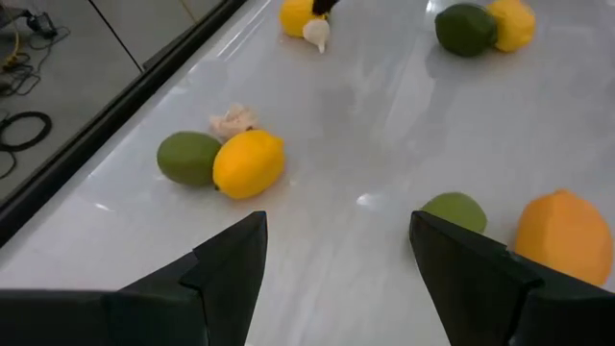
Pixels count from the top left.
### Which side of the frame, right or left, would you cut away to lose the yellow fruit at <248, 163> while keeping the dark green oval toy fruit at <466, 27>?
left

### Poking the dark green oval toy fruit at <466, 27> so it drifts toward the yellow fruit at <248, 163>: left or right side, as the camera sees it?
right

